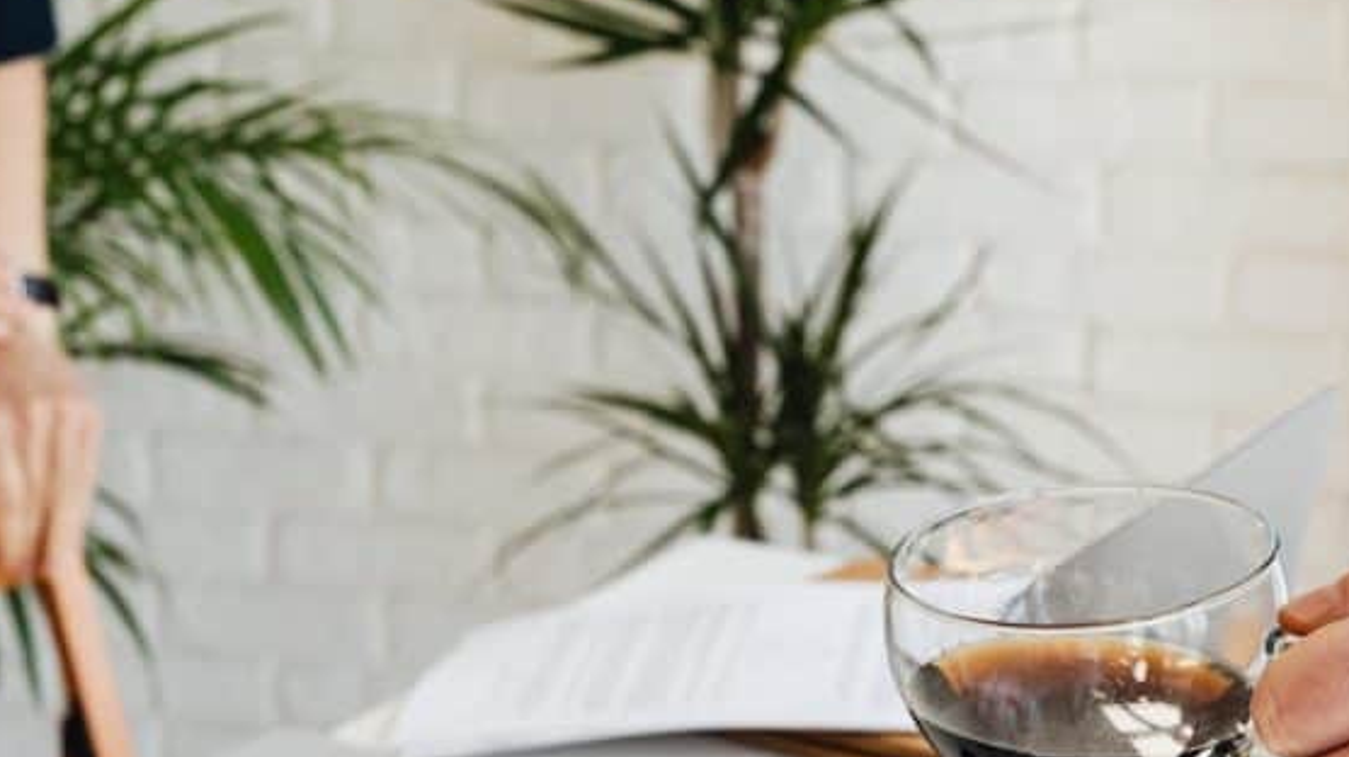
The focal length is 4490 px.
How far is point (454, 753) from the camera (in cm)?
171.8
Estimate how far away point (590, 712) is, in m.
1.736
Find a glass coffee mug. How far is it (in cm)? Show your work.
Pixel: (1088, 646)
Edge pixels: (894, 670), (1277, 622)
Size in the image = sqrt((1277 - 894)^2 + (670 - 622)^2) = 386 px
True size: about 10.4 cm
Distance = focal length * true size / size in the image = 4490 * 10.4 / 386 = 121.0 cm
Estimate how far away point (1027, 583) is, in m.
1.239
